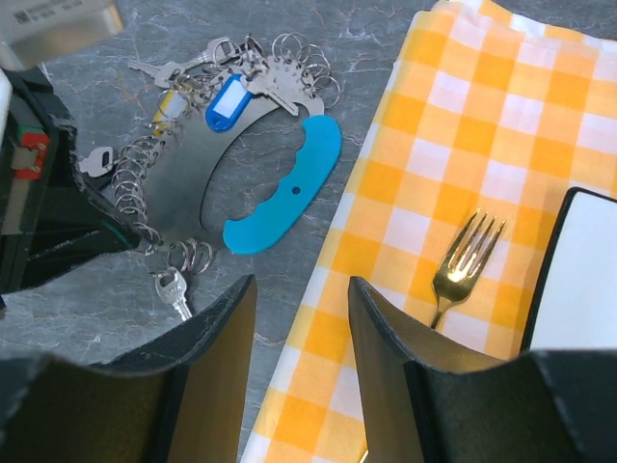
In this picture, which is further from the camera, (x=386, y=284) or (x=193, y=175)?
(x=193, y=175)

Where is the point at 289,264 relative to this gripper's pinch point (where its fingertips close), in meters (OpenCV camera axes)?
(-0.009, 0.001, 0.100)

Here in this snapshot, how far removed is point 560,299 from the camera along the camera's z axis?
20.9 centimetres

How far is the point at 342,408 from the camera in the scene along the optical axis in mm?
219

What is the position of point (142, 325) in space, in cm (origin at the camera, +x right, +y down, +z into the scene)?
(-10.9, 6.2, 24.9)

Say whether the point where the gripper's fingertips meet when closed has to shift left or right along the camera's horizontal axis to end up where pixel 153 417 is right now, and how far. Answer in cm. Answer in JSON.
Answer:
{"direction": "left", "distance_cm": 2.0}

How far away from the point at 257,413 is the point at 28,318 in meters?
0.173

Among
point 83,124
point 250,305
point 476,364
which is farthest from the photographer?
point 83,124

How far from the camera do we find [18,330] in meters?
0.257

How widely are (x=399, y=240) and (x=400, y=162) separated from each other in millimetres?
53

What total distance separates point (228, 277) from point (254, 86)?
145 mm

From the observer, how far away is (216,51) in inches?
11.75

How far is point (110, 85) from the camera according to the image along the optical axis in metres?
0.301

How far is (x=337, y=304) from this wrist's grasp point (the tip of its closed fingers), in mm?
88

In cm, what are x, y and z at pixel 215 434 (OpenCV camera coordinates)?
(-2.0, 4.5, 8.3)

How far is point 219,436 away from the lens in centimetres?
8.7

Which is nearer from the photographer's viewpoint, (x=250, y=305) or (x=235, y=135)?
(x=250, y=305)

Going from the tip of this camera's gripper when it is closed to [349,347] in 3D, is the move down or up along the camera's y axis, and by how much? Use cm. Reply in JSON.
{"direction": "down", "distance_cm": 4.8}

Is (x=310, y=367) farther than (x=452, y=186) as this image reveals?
No

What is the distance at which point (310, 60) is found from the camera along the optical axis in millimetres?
287

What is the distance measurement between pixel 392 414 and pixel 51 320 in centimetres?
26.4

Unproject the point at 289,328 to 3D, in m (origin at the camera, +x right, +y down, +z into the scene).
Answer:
(-0.011, 0.061, 0.239)

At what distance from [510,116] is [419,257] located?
0.385ft

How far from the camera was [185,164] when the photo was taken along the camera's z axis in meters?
0.276

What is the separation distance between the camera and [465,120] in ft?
0.836

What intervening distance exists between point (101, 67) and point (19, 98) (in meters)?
0.195

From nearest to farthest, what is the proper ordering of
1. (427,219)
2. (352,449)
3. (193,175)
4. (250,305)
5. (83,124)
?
(250,305) < (352,449) < (427,219) < (193,175) < (83,124)
